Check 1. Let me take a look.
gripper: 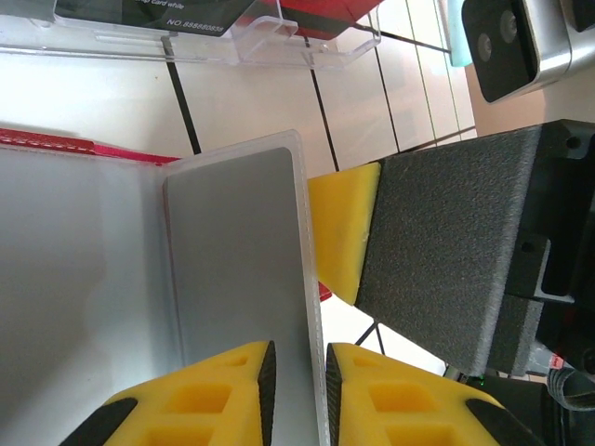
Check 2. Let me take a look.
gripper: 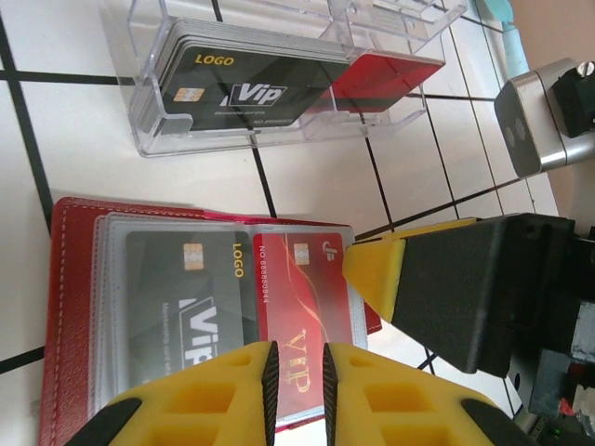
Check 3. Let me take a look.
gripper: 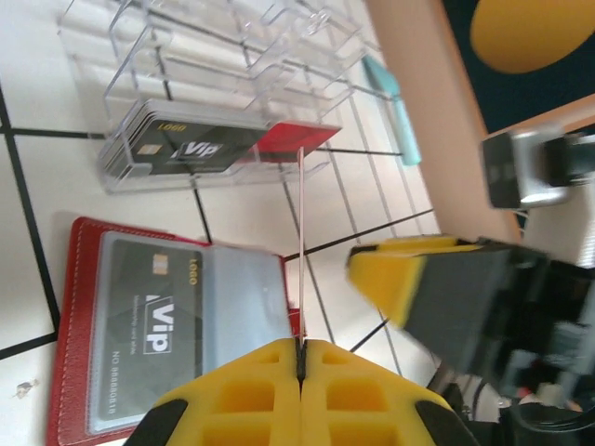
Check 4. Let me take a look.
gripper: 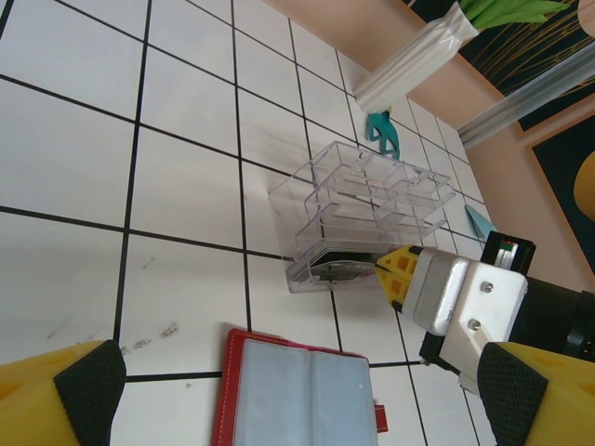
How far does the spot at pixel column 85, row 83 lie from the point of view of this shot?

11.5 inches

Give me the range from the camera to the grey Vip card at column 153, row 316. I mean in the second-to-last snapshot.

7.6 inches

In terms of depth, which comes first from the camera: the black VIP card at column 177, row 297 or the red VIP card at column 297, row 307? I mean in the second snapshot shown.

the black VIP card

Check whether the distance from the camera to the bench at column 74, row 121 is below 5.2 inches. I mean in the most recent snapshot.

no

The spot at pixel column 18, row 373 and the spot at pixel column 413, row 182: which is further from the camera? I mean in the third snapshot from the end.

the spot at pixel column 413, row 182

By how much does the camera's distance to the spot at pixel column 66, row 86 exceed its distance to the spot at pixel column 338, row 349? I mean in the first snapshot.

1.1 inches

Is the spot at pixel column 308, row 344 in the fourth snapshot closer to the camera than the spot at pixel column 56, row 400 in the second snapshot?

no

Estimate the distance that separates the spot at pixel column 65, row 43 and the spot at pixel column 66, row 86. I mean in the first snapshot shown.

0.5 inches

